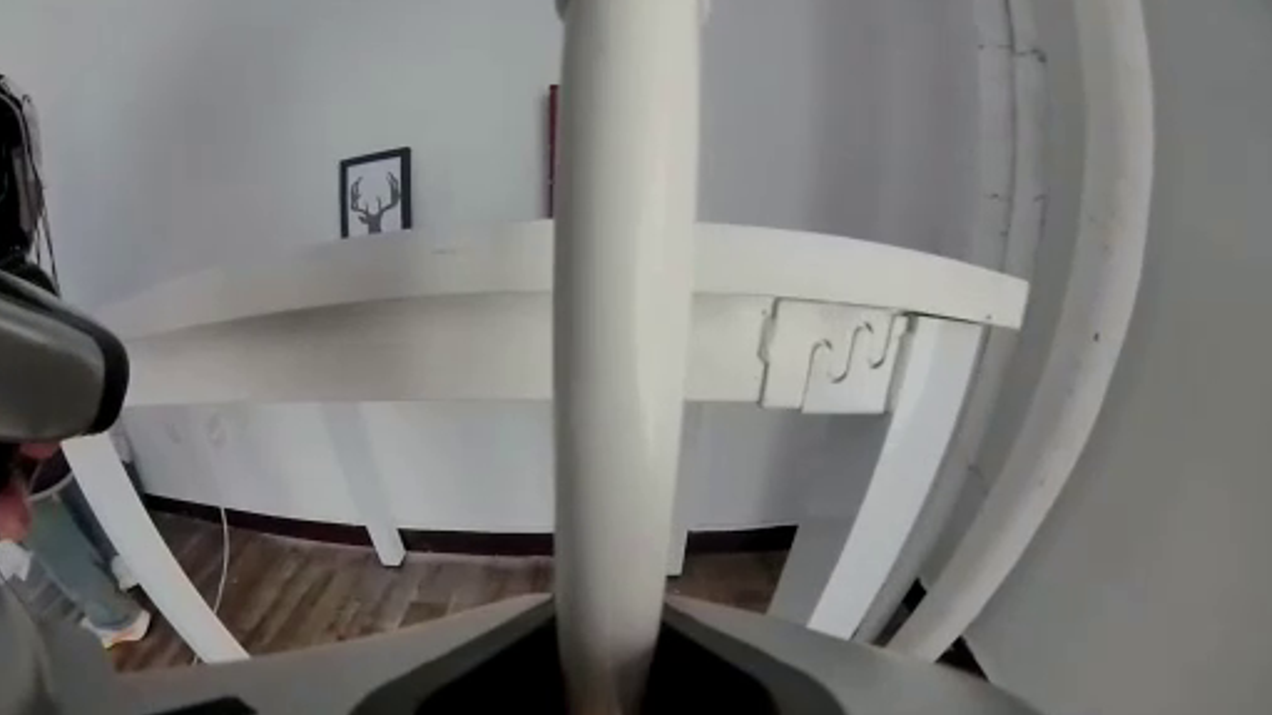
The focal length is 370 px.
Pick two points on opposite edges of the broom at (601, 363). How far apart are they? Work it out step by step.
True span ~ 2.2 cm
Opposite edges: (553, 363), (685, 365)
Span in pixels = sqrt((685 - 553)**2 + (365 - 363)**2) = 132 px
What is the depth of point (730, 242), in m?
0.114
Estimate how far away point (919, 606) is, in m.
0.487
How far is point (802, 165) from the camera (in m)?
0.585
